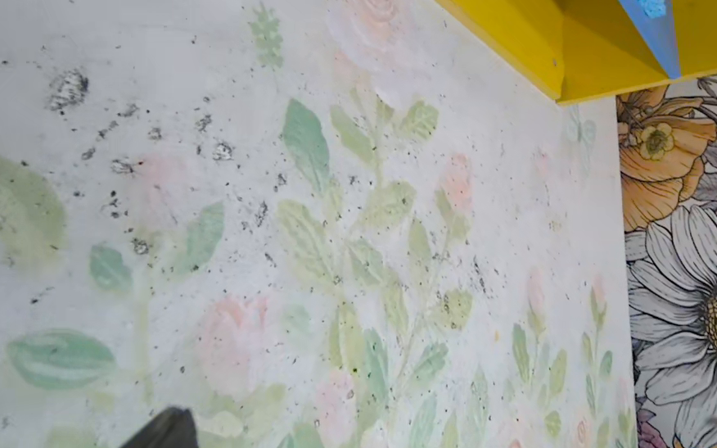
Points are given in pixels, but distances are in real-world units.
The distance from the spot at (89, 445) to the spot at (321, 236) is 13.6 centimetres.
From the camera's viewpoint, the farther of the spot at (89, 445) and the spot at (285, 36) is the spot at (285, 36).
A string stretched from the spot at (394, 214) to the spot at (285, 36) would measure 13.1 centimetres.
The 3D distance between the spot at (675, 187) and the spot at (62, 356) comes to 83.1 centimetres.
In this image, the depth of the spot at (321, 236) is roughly 33.3 centimetres.
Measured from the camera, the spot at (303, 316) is 32.1 centimetres away.
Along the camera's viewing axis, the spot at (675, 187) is 80.0 centimetres out.
